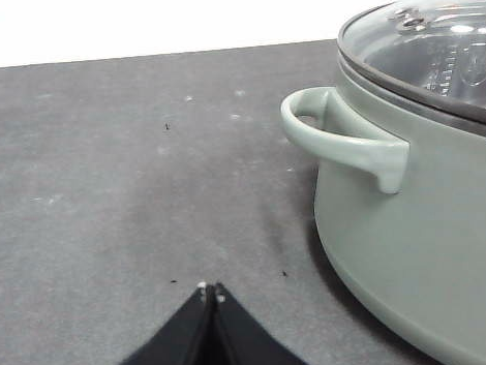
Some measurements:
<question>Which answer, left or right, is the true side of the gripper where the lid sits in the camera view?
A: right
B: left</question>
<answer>A</answer>
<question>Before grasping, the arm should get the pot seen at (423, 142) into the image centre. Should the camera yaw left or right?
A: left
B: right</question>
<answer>B</answer>
